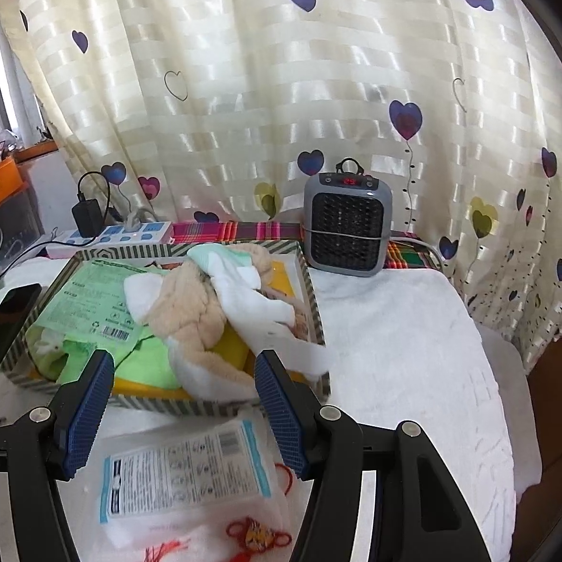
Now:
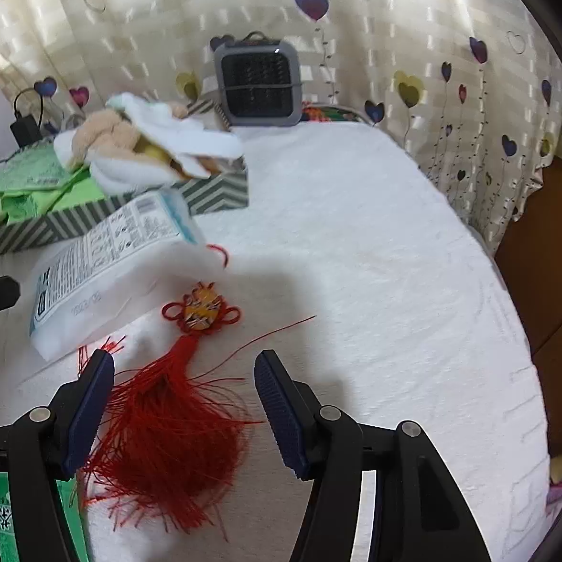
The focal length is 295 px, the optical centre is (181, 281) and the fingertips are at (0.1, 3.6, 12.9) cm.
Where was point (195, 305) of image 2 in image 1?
[256, 531]
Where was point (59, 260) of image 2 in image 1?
[133, 462]
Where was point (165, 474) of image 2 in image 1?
out of view
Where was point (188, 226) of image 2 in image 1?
[266, 474]
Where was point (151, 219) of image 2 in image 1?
[234, 467]
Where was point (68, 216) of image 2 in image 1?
[140, 401]
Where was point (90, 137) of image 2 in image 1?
[174, 322]
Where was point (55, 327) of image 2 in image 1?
[127, 527]
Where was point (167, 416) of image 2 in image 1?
out of view
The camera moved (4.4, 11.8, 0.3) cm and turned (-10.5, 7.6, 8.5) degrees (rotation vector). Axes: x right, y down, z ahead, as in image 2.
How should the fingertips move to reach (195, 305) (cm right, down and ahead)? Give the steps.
Match in image 1: (256, 531)
Lens distortion: too large to triangulate
Depth ≈ 17.2 cm
Right of the camera = (x - centre x) * depth / focal length = (195 - 181) * 17.2 / 295 = 0.8 cm
Down from the camera = (y - centre y) * depth / focal length = (305 - 281) * 17.2 / 295 = 1.4 cm
From the fingertips = (right, down, depth) - fingertips = (0.8, 1.4, 17.2) - (0.1, 3.6, 12.9) = (0.7, -2.2, 4.3) cm
Between the fingers? no
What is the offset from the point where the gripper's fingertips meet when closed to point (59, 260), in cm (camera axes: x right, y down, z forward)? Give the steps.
Match in image 1: (133, 462)
Lens distortion: too large to triangulate
Depth ≈ 19.9 cm
Right of the camera ≈ -8.7 cm
Down from the camera ≈ -1.5 cm
From the fingertips = (right, down, depth) - fingertips = (-8.7, -1.5, 19.9) - (0.1, 3.6, 12.9) = (-8.8, -5.1, 7.0) cm
Between the fingers? no
